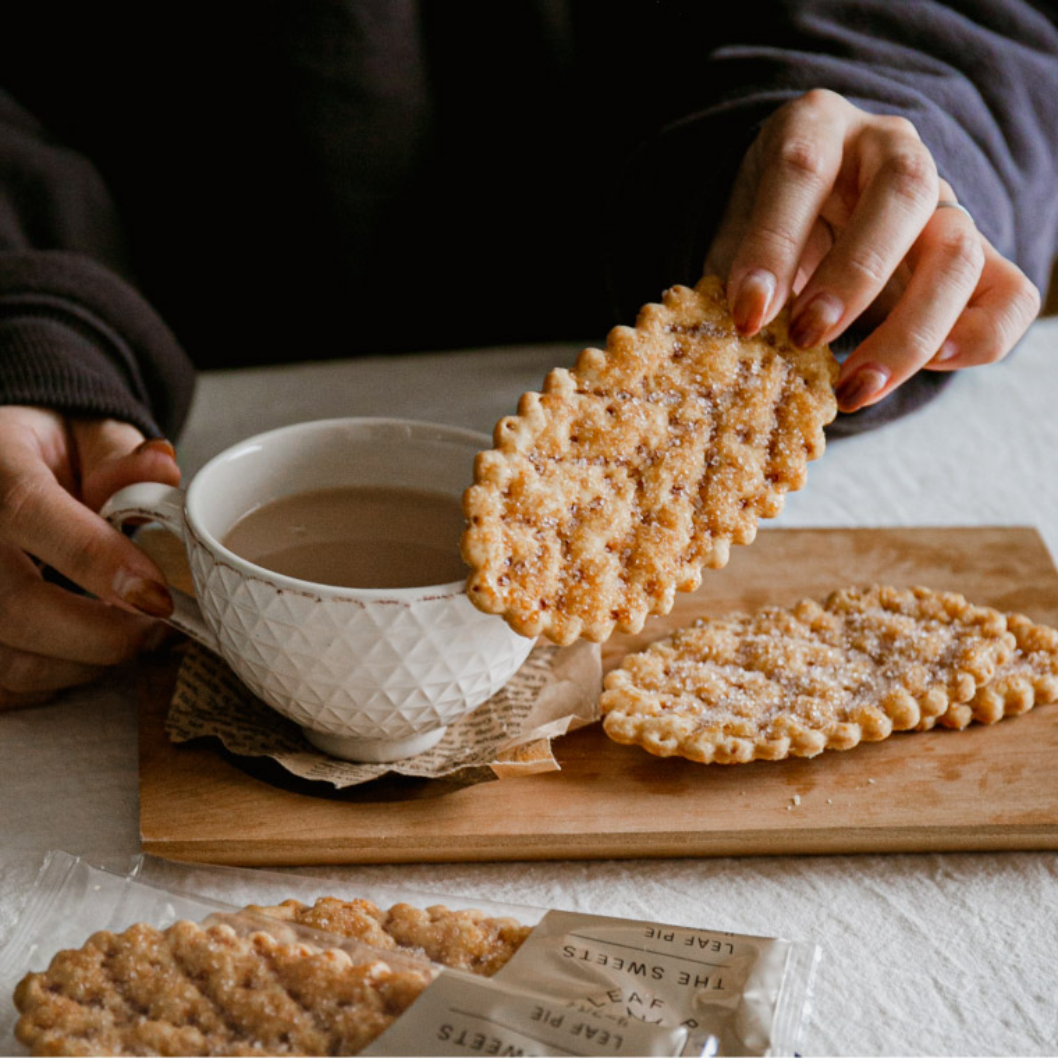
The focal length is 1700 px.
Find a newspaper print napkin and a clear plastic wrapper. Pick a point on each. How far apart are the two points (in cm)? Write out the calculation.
Newspaper print napkin: pixel (462, 746), depth ≈ 49.1 cm
Clear plastic wrapper: pixel (595, 957), depth ≈ 40.6 cm
Gap in the image plane ≈ 5.3 cm
Depth gap = 49.1 - 40.6 = 8.5 cm
Total distance = √(gap in the image plane² + depth gap²) = √(5.3² + 8.5²) = 10.0 cm
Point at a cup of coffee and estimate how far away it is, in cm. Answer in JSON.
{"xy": [340, 578], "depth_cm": 47.7}
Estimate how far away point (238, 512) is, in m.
0.499
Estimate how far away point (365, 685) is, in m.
0.452
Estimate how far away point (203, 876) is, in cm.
45.0
